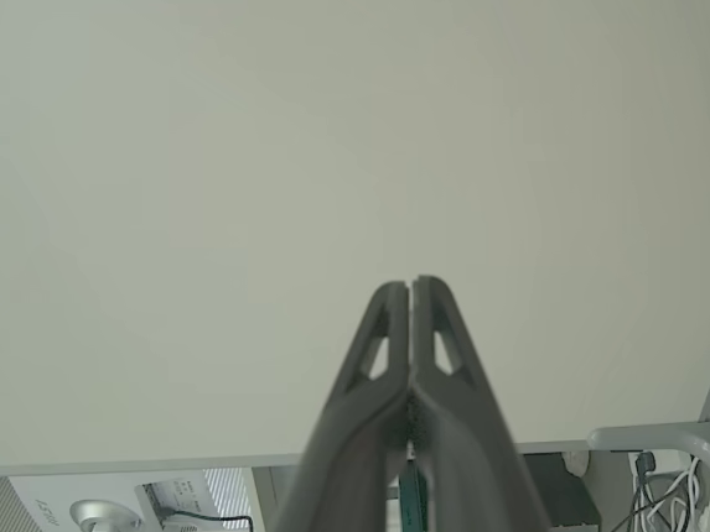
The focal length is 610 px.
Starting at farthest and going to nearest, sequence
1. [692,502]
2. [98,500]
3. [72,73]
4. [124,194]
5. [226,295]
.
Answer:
[98,500], [692,502], [226,295], [124,194], [72,73]

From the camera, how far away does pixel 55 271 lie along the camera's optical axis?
0.725 meters

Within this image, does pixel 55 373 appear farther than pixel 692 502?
No

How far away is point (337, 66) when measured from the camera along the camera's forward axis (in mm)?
599

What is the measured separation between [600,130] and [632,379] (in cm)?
38.5

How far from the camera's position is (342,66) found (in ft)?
1.966

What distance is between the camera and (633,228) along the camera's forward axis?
69.4 centimetres

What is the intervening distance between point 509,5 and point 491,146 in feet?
0.475

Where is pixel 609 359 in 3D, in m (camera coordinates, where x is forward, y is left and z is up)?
(0.805, -0.347, -0.128)

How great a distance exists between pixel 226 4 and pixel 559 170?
15.15 inches

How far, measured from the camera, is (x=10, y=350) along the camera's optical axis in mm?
788

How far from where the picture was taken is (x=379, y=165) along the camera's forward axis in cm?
65.7

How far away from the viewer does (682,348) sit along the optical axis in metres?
0.795

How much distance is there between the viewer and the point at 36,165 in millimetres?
652

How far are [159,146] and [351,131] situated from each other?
7.86 inches

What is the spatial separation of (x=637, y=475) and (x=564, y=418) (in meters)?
0.501

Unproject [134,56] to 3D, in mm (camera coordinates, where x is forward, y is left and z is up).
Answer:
(594, 211, 203)

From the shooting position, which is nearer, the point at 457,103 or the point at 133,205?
the point at 457,103

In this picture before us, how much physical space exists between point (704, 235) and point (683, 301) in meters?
0.099

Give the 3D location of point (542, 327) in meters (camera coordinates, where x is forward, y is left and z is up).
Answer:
(0.776, -0.245, -0.080)

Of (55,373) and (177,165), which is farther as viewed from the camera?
(55,373)

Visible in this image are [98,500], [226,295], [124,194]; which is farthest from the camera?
[98,500]

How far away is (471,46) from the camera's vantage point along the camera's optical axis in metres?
0.586
